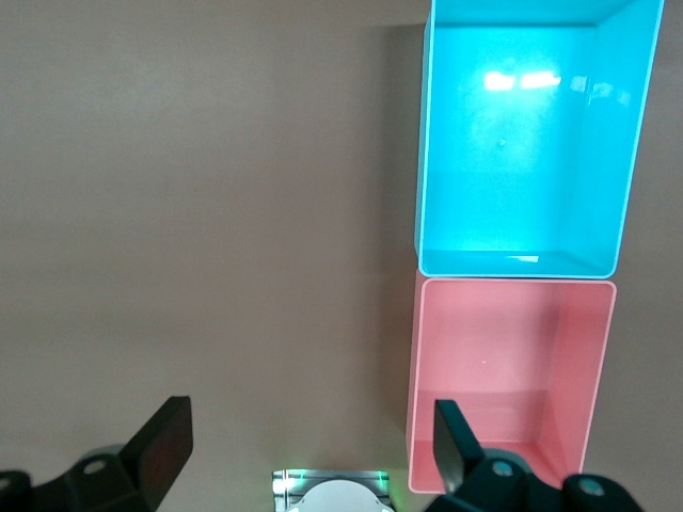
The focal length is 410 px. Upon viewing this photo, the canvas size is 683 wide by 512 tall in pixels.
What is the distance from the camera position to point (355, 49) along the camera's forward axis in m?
0.533

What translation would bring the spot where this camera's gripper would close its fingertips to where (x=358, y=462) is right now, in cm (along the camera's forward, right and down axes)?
(52.5, 3.4, 28.4)

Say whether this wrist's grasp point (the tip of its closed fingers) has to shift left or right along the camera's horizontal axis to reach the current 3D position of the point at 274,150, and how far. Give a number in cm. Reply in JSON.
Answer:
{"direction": "left", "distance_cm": 8.4}

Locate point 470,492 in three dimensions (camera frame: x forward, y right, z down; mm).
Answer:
(96, 29, 55)

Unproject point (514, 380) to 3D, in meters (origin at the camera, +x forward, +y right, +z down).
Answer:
(0.643, 0.267, 0.192)

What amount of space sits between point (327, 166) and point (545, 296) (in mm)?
372

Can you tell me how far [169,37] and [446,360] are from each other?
1.960 ft

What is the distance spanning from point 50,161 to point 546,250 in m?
0.715

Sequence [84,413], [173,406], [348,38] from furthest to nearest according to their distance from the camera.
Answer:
[84,413]
[348,38]
[173,406]

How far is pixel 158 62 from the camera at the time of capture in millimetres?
540

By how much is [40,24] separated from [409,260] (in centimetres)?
58.1

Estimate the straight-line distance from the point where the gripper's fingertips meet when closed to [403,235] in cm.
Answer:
44.8

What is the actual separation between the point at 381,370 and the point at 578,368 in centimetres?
27.9

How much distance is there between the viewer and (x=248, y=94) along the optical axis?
549mm

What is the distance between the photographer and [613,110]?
491mm

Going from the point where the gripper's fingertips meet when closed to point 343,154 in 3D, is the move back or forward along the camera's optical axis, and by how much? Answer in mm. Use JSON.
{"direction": "forward", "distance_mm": 402}

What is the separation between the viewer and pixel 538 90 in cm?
54.2

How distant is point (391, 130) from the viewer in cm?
55.7

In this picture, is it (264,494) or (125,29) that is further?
(264,494)

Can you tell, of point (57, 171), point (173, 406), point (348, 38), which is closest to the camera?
point (173, 406)

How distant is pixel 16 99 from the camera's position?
1.818 ft

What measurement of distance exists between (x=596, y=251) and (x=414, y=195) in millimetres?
242

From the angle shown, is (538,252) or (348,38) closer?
(348,38)

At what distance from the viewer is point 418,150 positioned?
0.560 m

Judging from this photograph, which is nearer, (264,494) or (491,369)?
(491,369)

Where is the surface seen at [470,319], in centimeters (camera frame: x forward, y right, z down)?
(61.8, 18.9, 9.3)

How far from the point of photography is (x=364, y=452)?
0.684 meters
